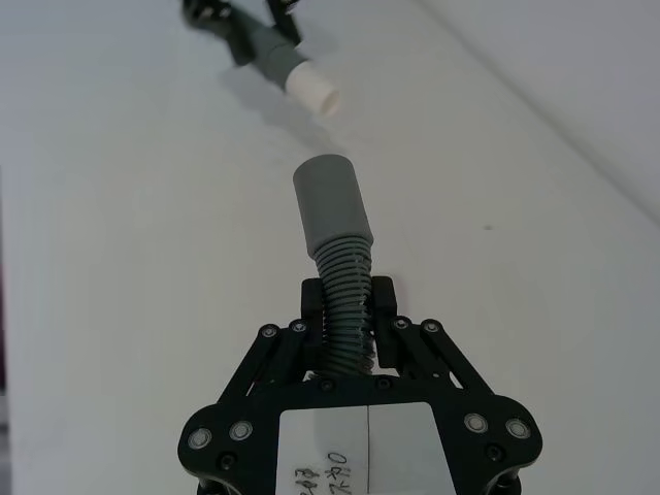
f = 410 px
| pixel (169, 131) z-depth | 0.370 m |
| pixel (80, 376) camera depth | 0.248 m |
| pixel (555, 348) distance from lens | 0.276 m |
